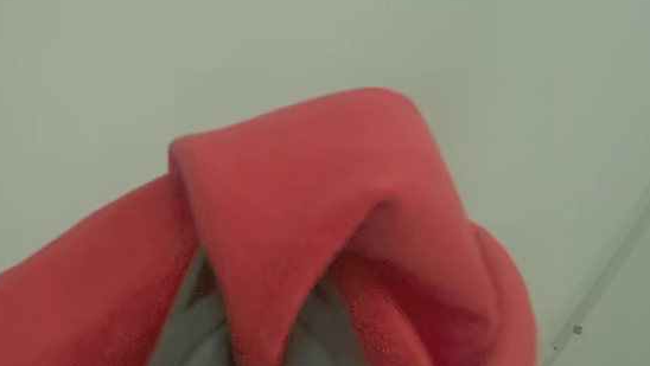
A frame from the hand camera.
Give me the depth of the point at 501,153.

approx. 784mm

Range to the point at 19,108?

approx. 508mm

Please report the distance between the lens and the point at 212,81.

approx. 591mm

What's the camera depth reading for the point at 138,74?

approx. 559mm

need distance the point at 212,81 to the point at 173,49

approx. 53mm

